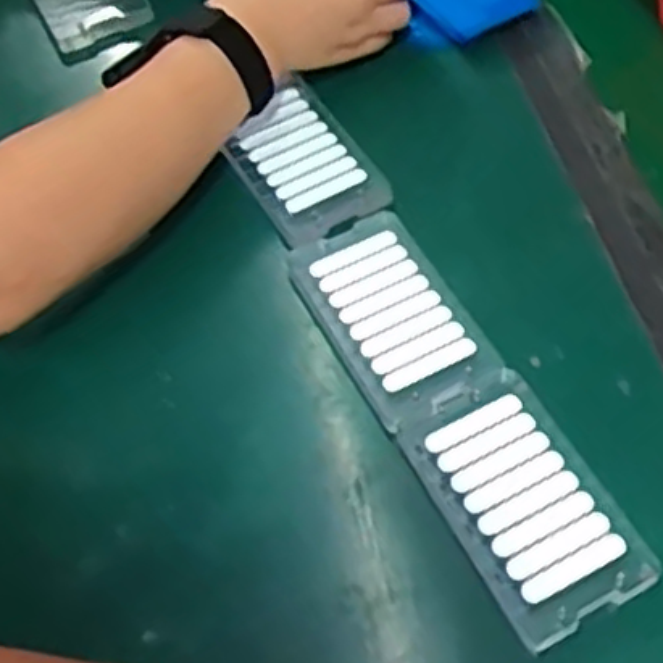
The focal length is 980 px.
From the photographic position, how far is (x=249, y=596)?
449 millimetres

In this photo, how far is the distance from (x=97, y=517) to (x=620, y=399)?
262mm

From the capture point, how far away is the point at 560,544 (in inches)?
17.06

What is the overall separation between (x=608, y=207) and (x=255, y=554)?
0.279 metres

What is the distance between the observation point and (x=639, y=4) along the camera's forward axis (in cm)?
69.6

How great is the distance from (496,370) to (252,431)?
125 mm

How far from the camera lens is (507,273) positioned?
1.778ft

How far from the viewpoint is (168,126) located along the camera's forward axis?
50.2 centimetres

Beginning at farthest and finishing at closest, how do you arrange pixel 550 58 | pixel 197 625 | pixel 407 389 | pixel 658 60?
pixel 658 60, pixel 550 58, pixel 407 389, pixel 197 625

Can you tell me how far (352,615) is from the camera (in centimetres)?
43.8

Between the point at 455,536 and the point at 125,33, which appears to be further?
the point at 125,33

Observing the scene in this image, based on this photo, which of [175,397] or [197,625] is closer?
[197,625]

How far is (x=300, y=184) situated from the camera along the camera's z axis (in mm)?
571

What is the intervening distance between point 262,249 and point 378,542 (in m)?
0.181

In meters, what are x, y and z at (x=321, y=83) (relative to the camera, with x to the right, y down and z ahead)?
(-0.006, -0.160, 0.632)

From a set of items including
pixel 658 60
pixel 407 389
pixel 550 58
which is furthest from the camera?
pixel 658 60

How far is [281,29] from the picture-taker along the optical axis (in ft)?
1.867

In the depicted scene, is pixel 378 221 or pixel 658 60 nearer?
pixel 378 221

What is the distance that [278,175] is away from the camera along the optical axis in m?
0.575

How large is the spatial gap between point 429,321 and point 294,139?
15.5cm

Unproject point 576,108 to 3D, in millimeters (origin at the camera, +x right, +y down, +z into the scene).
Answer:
(152, -138, 599)

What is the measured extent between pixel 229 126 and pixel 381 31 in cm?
13.2

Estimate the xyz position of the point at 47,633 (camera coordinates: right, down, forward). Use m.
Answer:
(-0.121, 0.129, 0.432)
